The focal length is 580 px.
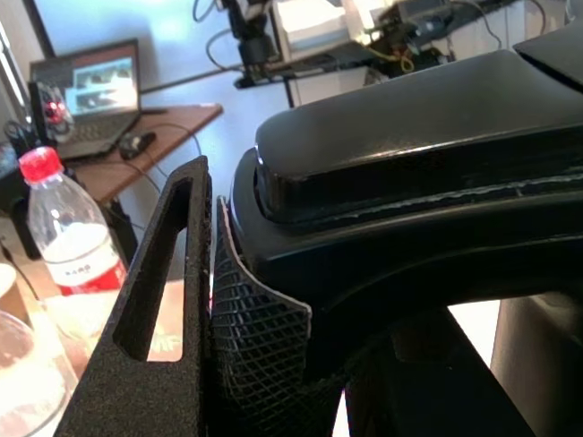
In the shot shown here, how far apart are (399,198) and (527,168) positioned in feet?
0.05

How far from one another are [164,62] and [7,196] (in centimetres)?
77.0

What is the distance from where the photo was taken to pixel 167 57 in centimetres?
160.1

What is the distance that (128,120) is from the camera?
135.6 cm

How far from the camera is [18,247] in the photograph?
110.0 centimetres

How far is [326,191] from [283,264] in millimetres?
10

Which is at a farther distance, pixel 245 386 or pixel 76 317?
pixel 76 317

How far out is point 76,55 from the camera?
4.823ft

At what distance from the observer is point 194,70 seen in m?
1.62

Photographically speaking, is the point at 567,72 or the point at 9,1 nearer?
the point at 567,72

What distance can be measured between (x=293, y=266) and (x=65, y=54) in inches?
66.45

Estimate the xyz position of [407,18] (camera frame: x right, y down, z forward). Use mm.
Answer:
(244, -434, 1293)

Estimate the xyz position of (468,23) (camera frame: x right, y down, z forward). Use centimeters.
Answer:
(42.8, -48.0, 148.6)

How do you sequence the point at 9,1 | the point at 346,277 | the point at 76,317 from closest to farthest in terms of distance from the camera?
1. the point at 346,277
2. the point at 76,317
3. the point at 9,1

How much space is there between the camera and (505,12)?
153.8 cm

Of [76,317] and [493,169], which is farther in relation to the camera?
[76,317]

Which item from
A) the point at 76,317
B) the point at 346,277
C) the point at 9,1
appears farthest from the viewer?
the point at 9,1

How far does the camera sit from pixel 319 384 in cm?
7.8

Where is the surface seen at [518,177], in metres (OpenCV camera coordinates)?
(0.026, -0.005, 0.071)

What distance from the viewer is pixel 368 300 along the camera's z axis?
7.2 centimetres

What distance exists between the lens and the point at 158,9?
1540 mm

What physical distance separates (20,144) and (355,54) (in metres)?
0.78

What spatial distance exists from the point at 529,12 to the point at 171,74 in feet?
3.12
